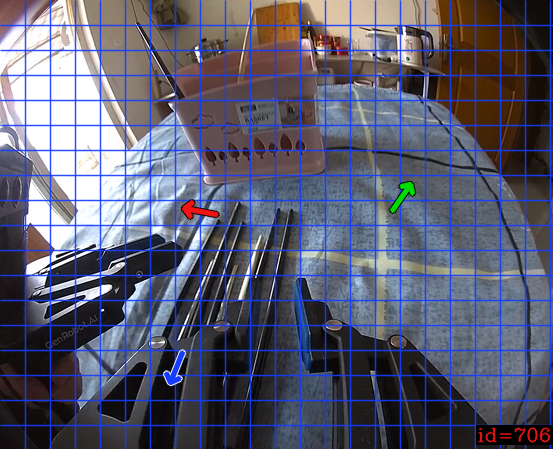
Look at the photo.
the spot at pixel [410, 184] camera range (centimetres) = 18.1
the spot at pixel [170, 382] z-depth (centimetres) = 5.5
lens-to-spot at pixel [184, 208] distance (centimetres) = 22.0
